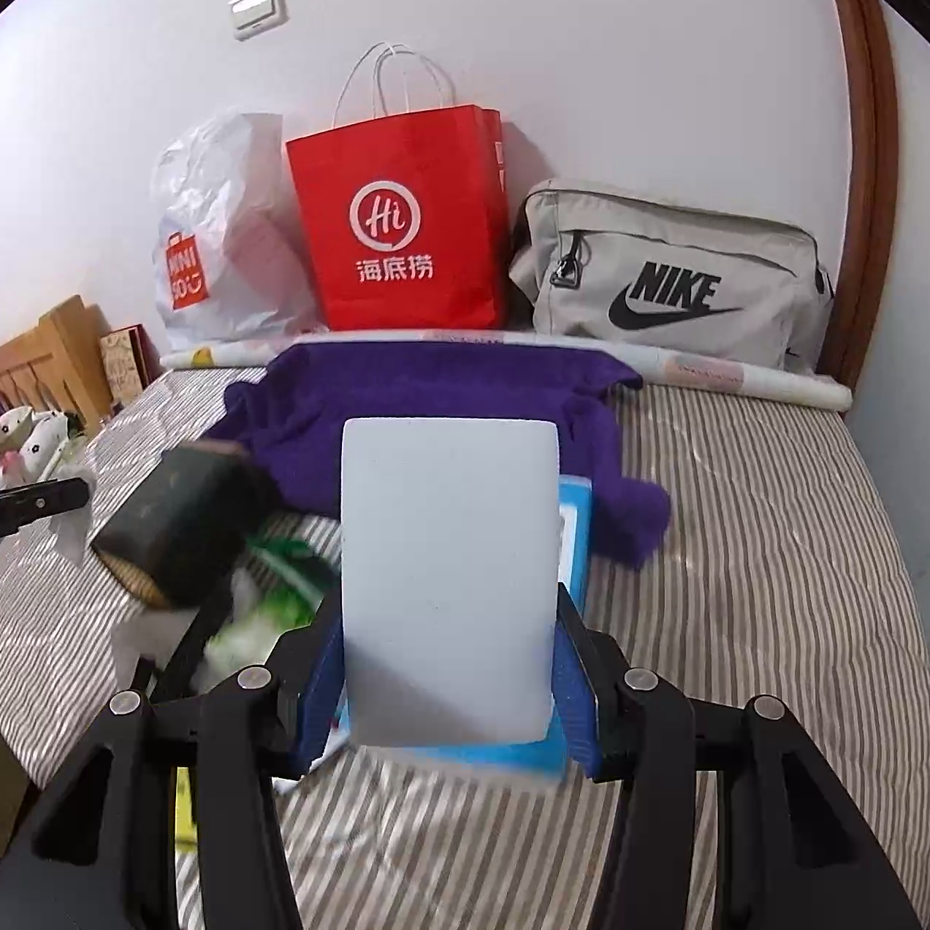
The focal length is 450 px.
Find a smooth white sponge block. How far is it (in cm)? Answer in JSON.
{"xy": [450, 587], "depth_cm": 10.1}
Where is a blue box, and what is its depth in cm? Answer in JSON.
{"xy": [574, 521], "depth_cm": 21.9}
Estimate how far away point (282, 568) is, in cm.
26.0
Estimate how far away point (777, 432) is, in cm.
34.1
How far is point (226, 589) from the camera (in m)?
0.240
